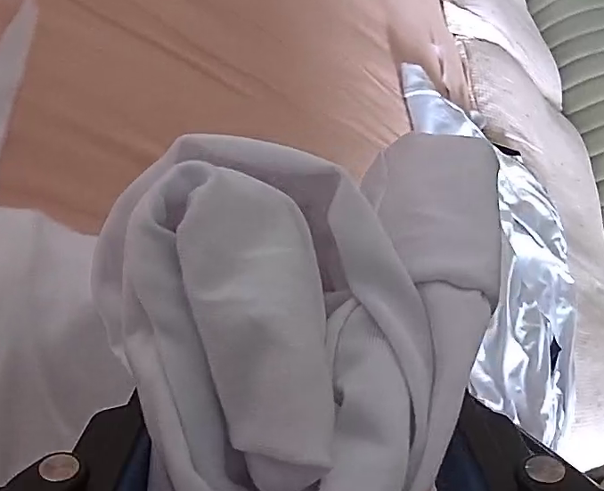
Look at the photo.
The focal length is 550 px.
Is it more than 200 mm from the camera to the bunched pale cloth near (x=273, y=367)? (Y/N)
N
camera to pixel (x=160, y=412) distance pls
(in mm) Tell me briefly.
Estimated at 81 mm.
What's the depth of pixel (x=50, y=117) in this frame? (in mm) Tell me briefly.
I'd say 193 mm.
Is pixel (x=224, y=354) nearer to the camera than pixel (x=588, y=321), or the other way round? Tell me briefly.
That's pixel (x=224, y=354).
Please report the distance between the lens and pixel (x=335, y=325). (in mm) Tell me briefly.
That's 89 mm.
